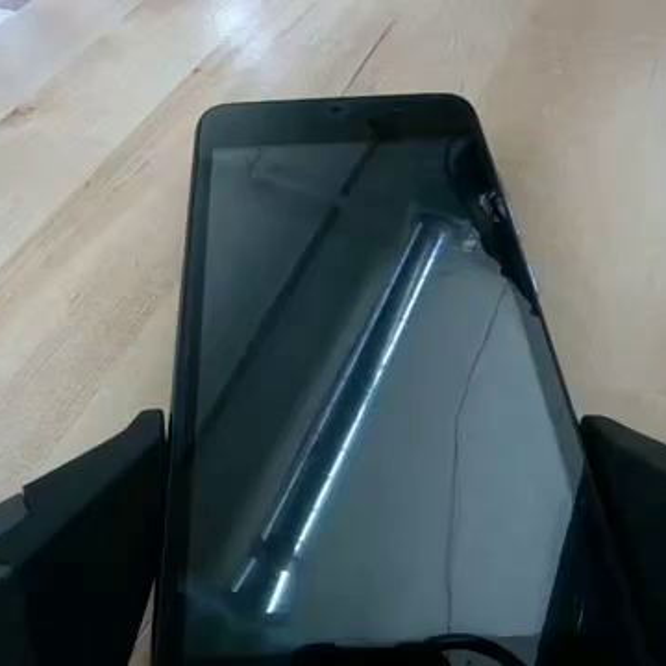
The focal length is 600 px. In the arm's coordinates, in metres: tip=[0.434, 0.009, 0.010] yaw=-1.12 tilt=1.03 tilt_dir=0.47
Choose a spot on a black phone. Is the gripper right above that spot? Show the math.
Black phone: at (365, 370)
Where the gripper would land: (380, 444)
Gap right in the picture ≈ -0.004 m
Gap up in the picture ≈ 0.004 m
Picture right, in the arm's axes = (cos(yaw), sin(yaw)) = (cos(-1.12), sin(-1.12)) = (0.436, -0.900)
Picture up, in the arm's axes = (-sin(yaw), cos(yaw)) = (0.900, 0.436)
Move = gap right × picture right + gap up × picture up = -0.004 × (0.436, -0.900) + 0.004 × (0.900, 0.436) = (0.002, 0.005) m
Target = tip + move = (0.434, 0.009) + (0.002, 0.005) = (0.436, 0.014) m
Distance to move = √(0.002² + 0.005²) = 0.005 m
Lined up (within 0.02 m)? 0.005 < 0.02, so yes
